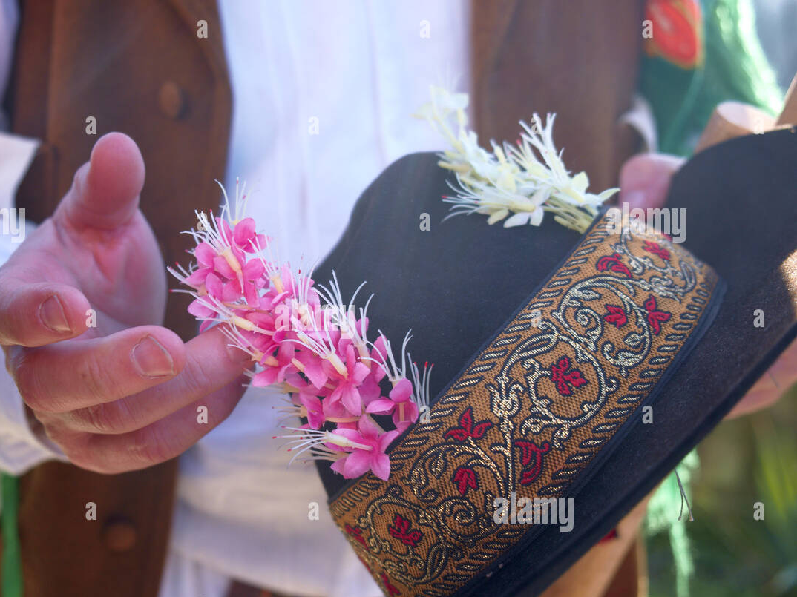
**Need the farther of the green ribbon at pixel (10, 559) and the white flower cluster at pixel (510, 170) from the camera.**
green ribbon

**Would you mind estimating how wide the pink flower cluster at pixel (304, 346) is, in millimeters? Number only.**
46

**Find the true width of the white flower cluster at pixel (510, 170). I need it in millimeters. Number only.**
41

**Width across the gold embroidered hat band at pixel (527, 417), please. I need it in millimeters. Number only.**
53

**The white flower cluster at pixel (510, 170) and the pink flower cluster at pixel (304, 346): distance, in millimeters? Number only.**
105

